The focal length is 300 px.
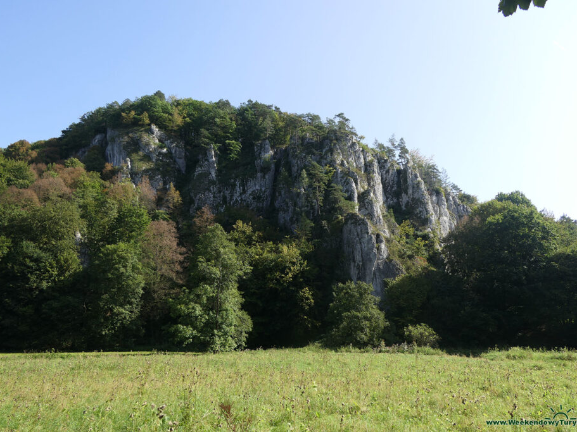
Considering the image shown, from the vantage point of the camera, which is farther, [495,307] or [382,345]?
[495,307]

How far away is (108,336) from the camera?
31.4 m

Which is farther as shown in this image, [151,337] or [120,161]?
[120,161]

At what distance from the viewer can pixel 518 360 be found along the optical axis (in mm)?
17968

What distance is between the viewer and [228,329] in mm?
27800

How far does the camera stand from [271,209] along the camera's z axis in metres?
61.1

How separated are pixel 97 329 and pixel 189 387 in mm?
27677

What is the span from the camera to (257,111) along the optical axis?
7945cm

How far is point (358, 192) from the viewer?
57978 mm

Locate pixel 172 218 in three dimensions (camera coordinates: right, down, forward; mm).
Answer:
(-21746, 446, 55835)

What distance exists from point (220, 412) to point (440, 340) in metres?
30.8

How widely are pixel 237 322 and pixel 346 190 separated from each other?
34.8m

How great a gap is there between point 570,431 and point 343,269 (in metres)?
40.1

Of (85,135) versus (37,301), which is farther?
(85,135)

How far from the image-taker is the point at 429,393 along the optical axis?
32.1ft

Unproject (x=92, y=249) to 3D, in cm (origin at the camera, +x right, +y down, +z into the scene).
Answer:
(-2625, 448, 3981)

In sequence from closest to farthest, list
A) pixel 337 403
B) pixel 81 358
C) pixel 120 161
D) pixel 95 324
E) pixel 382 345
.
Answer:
1. pixel 337 403
2. pixel 81 358
3. pixel 382 345
4. pixel 95 324
5. pixel 120 161

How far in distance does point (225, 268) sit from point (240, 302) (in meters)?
7.16

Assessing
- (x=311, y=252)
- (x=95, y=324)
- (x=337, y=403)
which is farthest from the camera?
(x=311, y=252)

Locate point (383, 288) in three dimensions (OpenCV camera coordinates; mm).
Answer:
(13459, 10313, 42640)

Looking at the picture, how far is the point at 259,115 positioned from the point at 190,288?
53.1m

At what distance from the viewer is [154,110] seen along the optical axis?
7452 centimetres

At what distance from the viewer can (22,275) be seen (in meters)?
32.4
